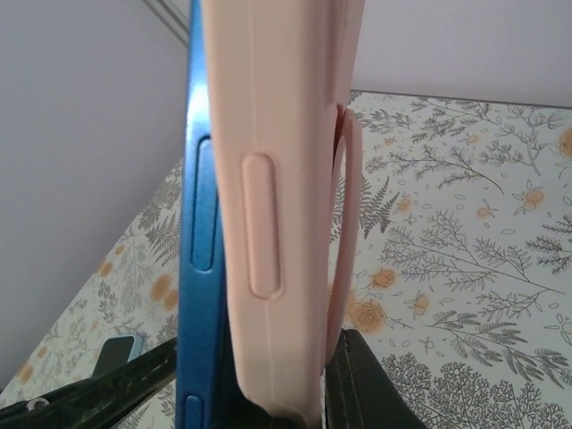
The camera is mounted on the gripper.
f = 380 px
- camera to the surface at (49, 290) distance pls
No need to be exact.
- 0.72 m
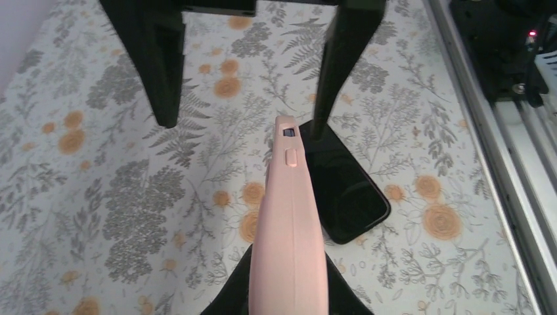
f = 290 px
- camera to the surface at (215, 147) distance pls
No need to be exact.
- 0.38 m
